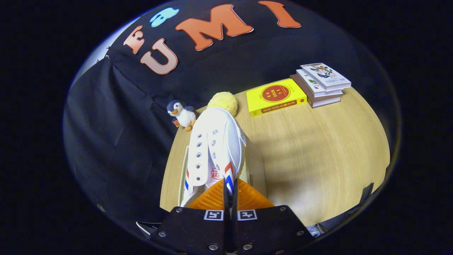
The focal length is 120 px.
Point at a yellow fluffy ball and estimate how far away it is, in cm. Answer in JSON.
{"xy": [223, 102], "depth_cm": 51.1}
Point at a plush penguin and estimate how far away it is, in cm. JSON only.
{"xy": [182, 115], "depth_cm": 63.6}
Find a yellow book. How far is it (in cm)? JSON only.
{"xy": [276, 96], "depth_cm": 47.5}
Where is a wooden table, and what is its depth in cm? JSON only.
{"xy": [318, 156], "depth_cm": 28.2}
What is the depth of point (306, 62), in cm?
47.6
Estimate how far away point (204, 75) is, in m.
0.688
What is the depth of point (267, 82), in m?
0.677
